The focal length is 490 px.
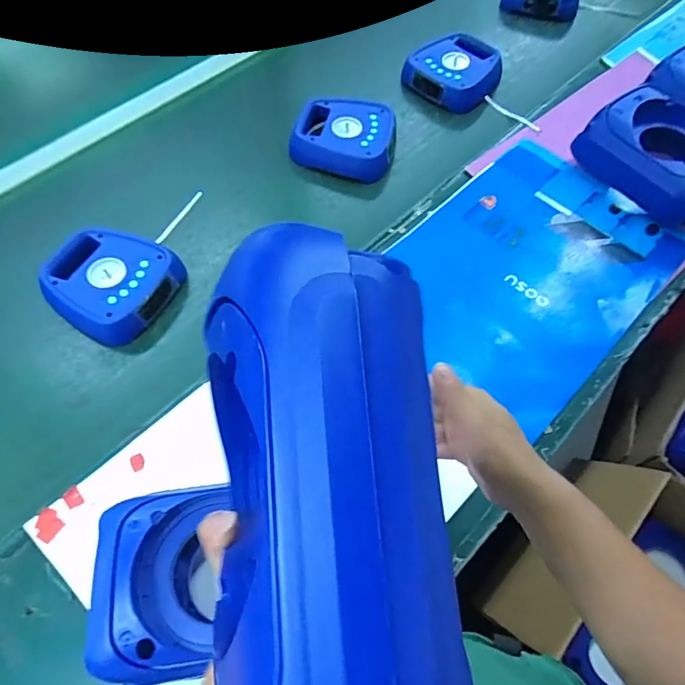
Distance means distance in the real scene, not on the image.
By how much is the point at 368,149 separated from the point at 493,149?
214 mm

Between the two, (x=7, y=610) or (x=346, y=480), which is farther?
(x=7, y=610)

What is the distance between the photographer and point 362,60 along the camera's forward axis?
97.3 cm

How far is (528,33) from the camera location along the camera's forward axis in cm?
100.7

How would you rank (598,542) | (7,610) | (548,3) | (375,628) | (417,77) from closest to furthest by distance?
1. (375,628)
2. (598,542)
3. (7,610)
4. (417,77)
5. (548,3)

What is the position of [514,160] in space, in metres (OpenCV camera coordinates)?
(0.284, -0.296, 0.819)

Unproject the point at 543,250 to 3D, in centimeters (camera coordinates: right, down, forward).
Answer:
(31.2, -13.9, 75.6)

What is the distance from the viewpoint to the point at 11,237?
87.4cm

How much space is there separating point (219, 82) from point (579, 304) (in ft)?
2.517

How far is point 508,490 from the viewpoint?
33.9 centimetres

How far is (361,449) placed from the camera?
0.608 feet

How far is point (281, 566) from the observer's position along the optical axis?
0.175 metres

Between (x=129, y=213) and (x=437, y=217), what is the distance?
613mm

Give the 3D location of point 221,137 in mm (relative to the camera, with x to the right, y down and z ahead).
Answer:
(-240, -409, 1029)

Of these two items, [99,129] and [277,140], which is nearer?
[99,129]

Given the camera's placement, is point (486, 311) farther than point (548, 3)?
No

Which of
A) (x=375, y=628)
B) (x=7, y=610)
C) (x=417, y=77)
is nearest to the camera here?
(x=375, y=628)

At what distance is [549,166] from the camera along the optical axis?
2.671ft

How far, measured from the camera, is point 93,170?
3.037 feet

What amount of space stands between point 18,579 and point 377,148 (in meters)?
0.756

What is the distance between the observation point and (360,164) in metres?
0.806

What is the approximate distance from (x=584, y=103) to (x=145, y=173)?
2.648 feet

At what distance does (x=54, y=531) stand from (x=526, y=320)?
0.657 metres
